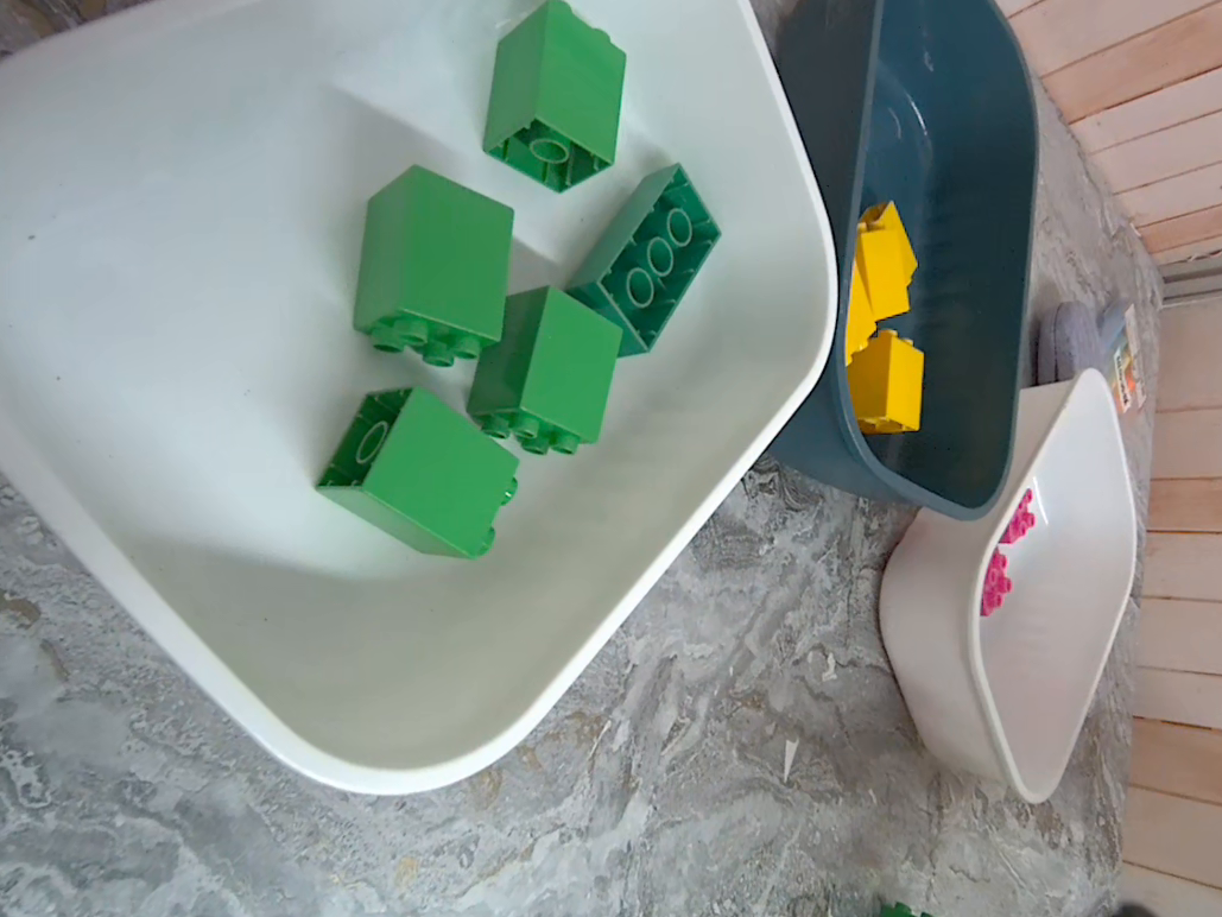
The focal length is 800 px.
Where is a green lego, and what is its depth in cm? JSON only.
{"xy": [419, 472], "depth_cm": 21.7}
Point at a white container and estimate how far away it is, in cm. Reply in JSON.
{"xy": [150, 175], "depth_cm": 19.7}
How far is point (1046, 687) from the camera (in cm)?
50.4
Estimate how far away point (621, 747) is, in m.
0.31
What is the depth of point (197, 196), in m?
0.21
